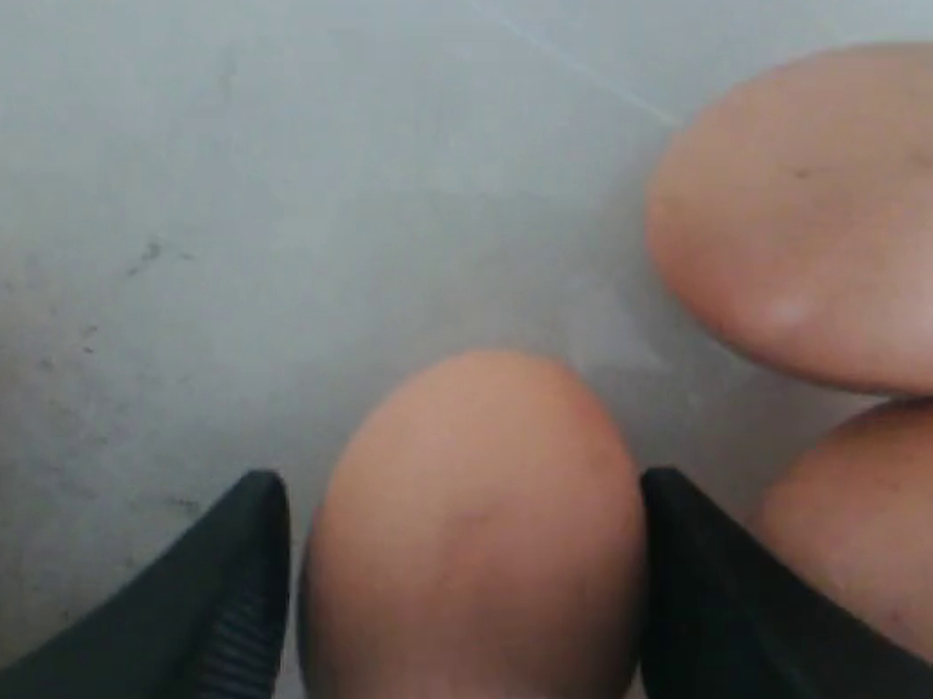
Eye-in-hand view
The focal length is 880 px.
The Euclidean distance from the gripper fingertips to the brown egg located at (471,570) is 2.5cm.
